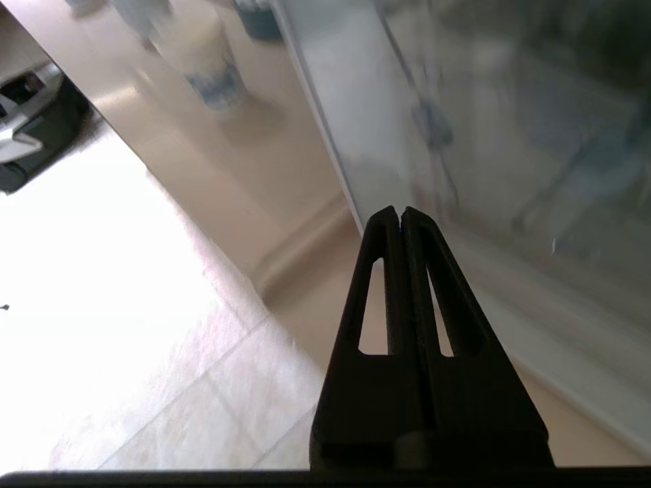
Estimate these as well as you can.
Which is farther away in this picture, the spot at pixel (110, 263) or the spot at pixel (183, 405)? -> I'd go with the spot at pixel (110, 263).
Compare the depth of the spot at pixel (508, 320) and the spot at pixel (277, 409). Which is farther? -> The spot at pixel (277, 409), by depth.
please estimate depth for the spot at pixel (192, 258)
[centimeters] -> Roughly 169 centimeters from the viewpoint.
